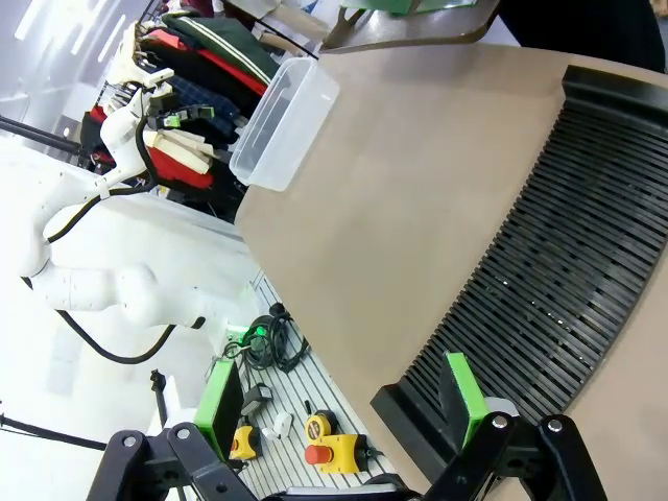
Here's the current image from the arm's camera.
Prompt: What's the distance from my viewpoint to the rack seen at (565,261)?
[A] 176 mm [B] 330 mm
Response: B

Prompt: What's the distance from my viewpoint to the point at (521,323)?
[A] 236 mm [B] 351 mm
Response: B

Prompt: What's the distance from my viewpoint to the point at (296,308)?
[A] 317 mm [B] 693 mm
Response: B

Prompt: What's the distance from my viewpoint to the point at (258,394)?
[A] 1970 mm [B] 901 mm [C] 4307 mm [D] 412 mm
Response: B

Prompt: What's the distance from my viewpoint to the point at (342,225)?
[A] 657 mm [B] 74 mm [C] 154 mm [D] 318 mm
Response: A

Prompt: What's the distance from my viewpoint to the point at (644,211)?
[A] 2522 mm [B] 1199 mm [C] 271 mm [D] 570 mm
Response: C

